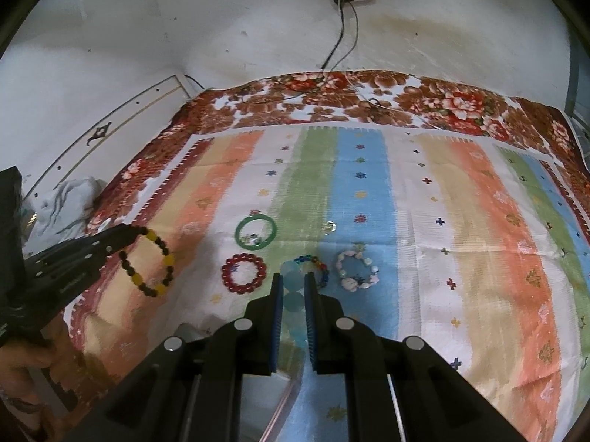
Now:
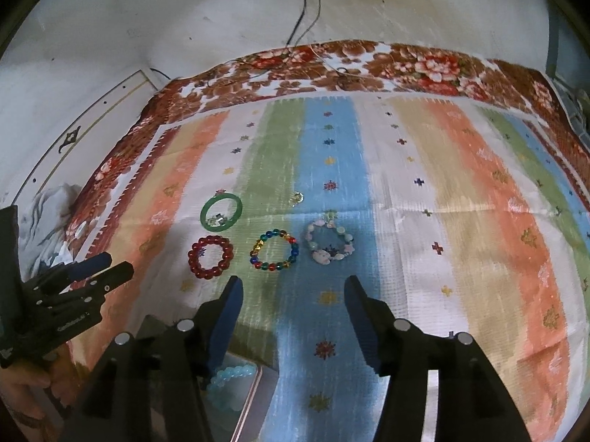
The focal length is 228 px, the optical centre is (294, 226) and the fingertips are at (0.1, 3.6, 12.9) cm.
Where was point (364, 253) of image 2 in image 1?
[387, 284]
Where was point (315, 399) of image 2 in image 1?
[333, 410]
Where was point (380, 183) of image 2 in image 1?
[406, 220]
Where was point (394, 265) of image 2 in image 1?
[412, 296]
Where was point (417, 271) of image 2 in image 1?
[431, 304]
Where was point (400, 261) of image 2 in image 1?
[418, 293]
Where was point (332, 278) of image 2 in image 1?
[357, 305]
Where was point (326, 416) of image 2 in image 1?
[341, 426]
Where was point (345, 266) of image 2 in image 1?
[369, 295]
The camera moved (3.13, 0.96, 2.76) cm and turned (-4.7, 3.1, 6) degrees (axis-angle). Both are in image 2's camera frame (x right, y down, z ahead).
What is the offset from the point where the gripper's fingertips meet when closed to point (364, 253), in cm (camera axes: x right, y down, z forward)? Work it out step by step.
In image 1: (387, 284)
Lens distortion: too large to triangulate
Depth by eye ≈ 27.1 cm
Right of the camera ≈ 8.6 cm
Down from the camera ≈ 3.4 cm
Offset = (right, down, depth) − fingertips = (8.6, 3.4, 27.1) − (0.1, 3.6, 12.9) = (8.5, -0.2, 14.2) cm
Is that point where the fingertips would close? no
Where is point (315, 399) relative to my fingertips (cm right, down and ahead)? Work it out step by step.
In image 1: (333, 410)
Lens distortion: too large to triangulate
Depth by eye ≈ 17.8 cm
Right of the camera ≈ 2.0 cm
Down from the camera ≈ 17.3 cm
Offset = (right, down, depth) − fingertips = (2.0, 17.3, 17.8) − (0.1, 3.6, 12.9) = (1.9, 13.7, 4.9) cm
Is that point where the fingertips would close? no
